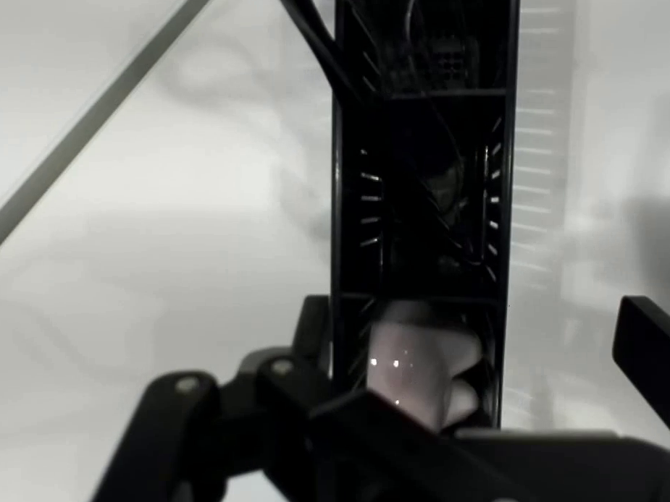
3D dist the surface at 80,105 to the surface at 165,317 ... 14 centimeters.
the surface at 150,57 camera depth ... 32 centimeters.
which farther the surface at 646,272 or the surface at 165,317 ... The surface at 165,317.
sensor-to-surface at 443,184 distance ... 26 centimeters.
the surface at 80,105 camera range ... 34 centimeters.
